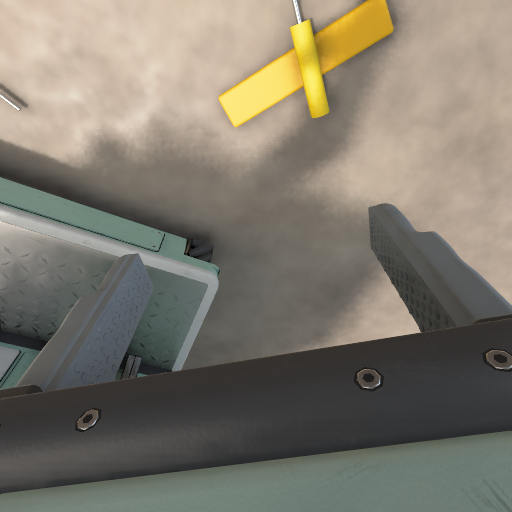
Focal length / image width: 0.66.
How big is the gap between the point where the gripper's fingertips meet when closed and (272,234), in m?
0.59

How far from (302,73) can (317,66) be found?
25 mm

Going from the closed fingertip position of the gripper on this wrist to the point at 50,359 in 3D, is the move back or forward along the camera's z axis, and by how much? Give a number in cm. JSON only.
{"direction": "back", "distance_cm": 5.3}

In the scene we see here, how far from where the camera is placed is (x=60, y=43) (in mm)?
544

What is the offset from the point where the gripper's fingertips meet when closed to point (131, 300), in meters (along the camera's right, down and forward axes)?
(-0.050, 0.021, -0.014)

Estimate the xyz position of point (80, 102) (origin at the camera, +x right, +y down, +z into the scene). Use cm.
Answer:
(-30.2, -26.4, 59.0)

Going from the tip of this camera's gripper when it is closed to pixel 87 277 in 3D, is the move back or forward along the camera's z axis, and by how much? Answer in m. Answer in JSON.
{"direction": "forward", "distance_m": 0.437}

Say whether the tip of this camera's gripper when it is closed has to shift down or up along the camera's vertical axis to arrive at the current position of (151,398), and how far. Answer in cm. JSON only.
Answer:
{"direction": "down", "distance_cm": 2.9}

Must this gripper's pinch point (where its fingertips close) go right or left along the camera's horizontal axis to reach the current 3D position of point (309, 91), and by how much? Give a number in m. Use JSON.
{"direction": "right", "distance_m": 0.089}

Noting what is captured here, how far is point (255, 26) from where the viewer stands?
1.786 ft

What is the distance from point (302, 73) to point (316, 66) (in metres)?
0.02

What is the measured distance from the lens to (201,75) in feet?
1.89

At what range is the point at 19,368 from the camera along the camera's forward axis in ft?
1.93

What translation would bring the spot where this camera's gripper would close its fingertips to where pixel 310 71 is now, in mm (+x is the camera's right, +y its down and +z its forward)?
(87, -290, 391)

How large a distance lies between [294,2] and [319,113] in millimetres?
160

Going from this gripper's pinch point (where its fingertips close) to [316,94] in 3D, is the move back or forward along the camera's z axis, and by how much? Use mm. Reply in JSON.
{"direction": "forward", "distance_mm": 409}

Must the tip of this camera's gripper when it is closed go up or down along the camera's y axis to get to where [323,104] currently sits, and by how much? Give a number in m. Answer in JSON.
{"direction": "up", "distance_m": 0.250}

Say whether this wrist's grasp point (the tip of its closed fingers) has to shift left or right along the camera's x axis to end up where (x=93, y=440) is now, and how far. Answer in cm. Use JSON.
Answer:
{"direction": "left", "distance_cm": 2.7}

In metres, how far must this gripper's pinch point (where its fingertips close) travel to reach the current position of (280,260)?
0.63

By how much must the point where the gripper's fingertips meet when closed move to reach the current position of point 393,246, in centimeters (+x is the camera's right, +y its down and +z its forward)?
(4.8, 0.0, -3.6)
